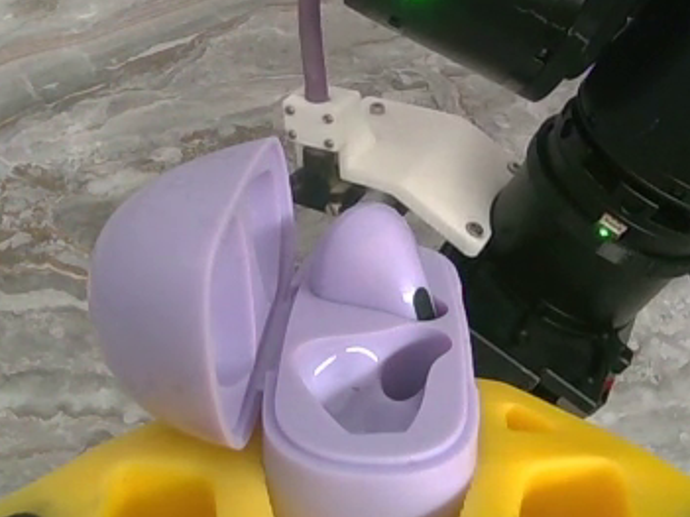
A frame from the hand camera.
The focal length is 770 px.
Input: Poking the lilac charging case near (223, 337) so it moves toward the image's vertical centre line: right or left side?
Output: left
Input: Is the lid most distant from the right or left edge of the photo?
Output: right
